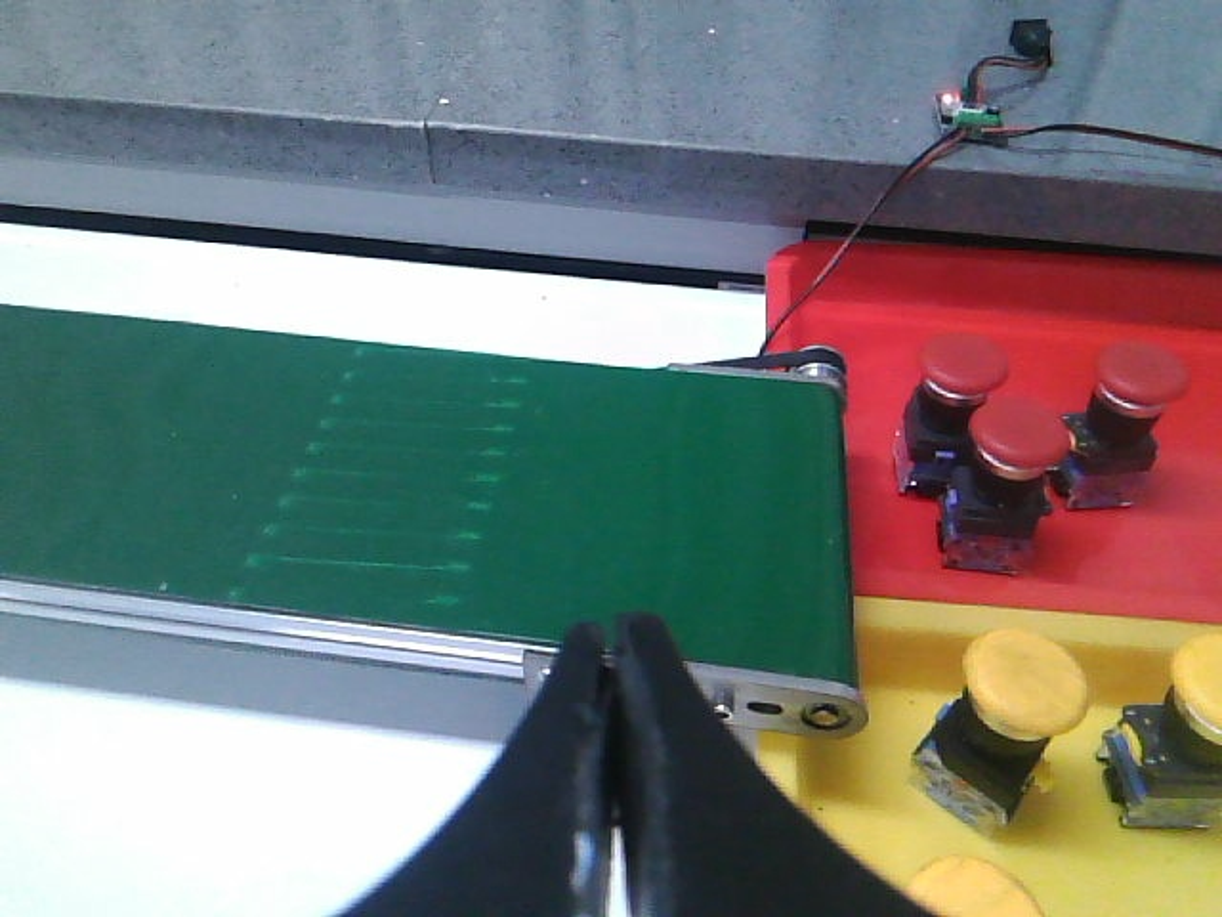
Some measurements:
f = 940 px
Estimate the yellow cap @ (x=1024, y=682)'s real width, not how big it looks in the image. Use millimetres. Just the number. Answer: 36
Estimate the red button @ (x=965, y=363)'s real width, not how big it looks in the image. Use millimetres. Just the number. Answer: 35
Estimate depth: the red button @ (x=965, y=363). Use millimetres. Just the number. Answer: 411
